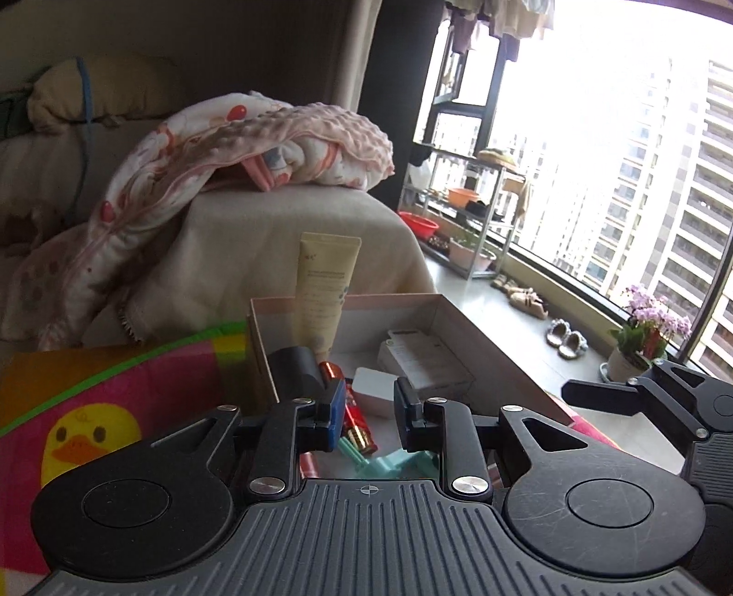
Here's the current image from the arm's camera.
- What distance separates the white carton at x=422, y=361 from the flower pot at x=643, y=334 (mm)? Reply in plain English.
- Straight-line distance, the white carton at x=422, y=361 to the flower pot at x=643, y=334: 1555 mm.
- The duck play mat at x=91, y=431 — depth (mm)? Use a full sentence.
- From where the picture was taken, the duck play mat at x=91, y=431 is about 182 mm away.
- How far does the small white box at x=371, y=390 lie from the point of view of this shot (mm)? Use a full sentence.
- In this image, the depth of the small white box at x=371, y=390 is roughly 276 mm.
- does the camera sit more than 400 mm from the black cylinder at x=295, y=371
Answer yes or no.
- no
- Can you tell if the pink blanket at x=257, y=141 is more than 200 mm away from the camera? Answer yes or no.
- yes
